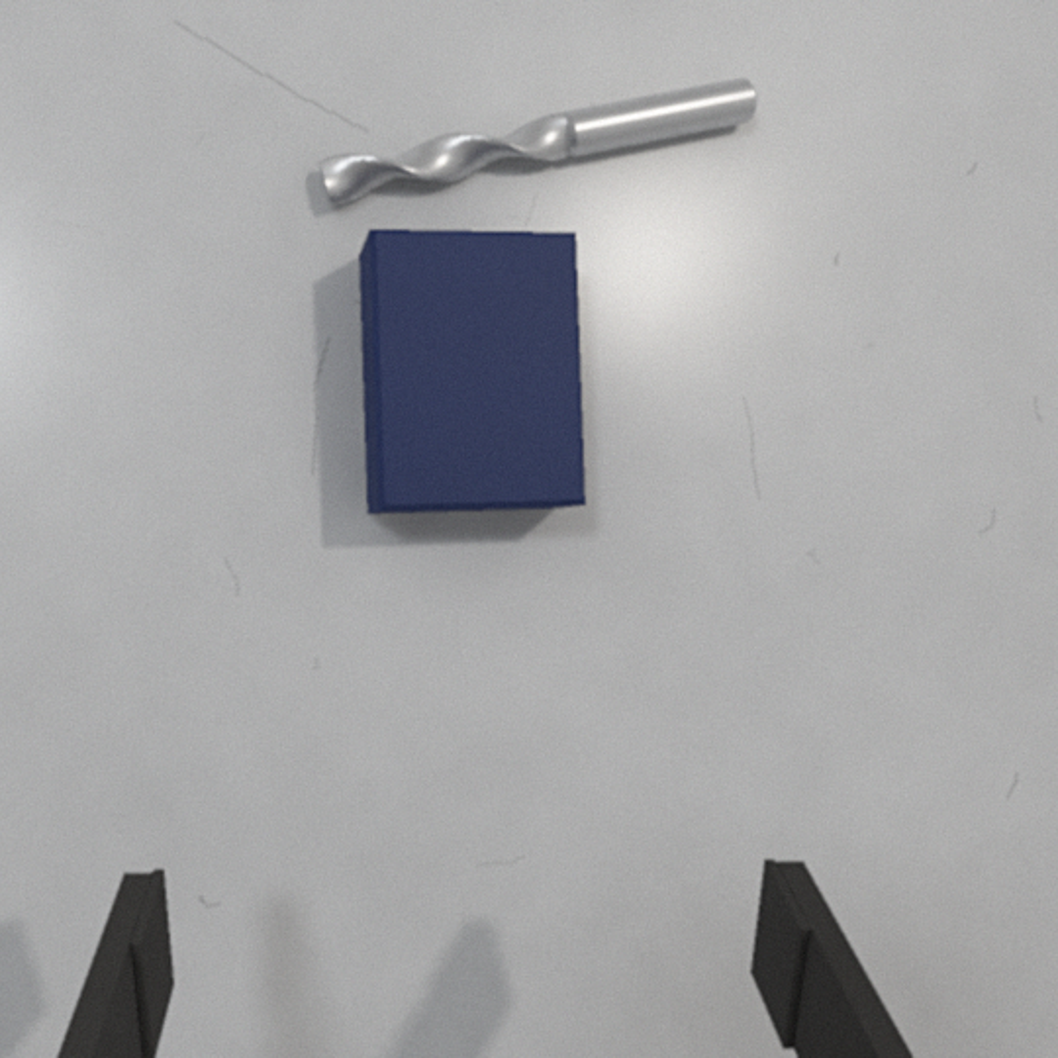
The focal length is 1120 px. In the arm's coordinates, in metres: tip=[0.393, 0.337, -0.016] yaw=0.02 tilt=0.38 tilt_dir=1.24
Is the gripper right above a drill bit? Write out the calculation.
Drill bit: pixel (549, 138)
Spot straight below the gripper: (405, 821)
Error right in the picture ~ 0.029 m
Error up in the picture ~ 0.137 m
Picture right, in the arm's axes = (cos(yaw), sin(yaw)) = (cos(0.02), sin(0.02)) = (1.000, 0.020)
Picture up, in the arm's axes = (-sin(yaw), cos(yaw)) = (-0.020, 1.000)
Move = error right * picture right + error up * picture up = 0.029 * (1.000, 0.020) + 0.137 * (-0.020, 1.000) = (0.026, 0.138) m
Target = tip + move = (0.393, 0.337) + (0.026, 0.138) = (0.419, 0.475) m
Distance to move = sqrt(0.026**2 + 0.138**2) = 0.140 m
Lined up (within 0.02 m)? 0.140 >= 0.02, so no
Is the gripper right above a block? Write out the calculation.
Block: pixel (471, 371)
Spot straight below the gripper: (405, 821)
Error right in the picture ~ 0.009 m
Error up in the picture ~ 0.088 m
Picture right, in the arm's axes = (cos(yaw), sin(yaw)) = (cos(0.02), sin(0.02)) = (1.000, 0.020)
Picture up, in the arm's axes = (-sin(yaw), cos(yaw)) = (-0.020, 1.000)
Move = error right * picture right + error up * picture up = 0.009 * (1.000, 0.020) + 0.088 * (-0.020, 1.000) = (0.007, 0.088) m
Target = tip + move = (0.393, 0.337) + (0.007, 0.088) = (0.400, 0.425) m
Distance to move = sqrt(0.007**2 + 0.088**2) = 0.088 m
Lined up (within 0.02 m)? 0.088 >= 0.02, so no
